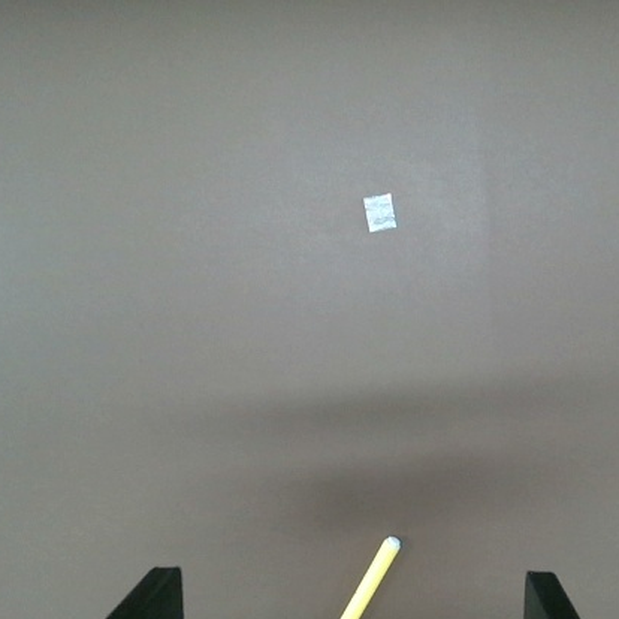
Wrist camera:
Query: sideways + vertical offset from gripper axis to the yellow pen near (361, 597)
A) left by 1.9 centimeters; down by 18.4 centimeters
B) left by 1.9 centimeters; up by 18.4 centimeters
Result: A
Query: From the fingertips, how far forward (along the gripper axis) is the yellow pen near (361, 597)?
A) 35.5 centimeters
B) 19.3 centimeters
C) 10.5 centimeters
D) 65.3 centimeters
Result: A
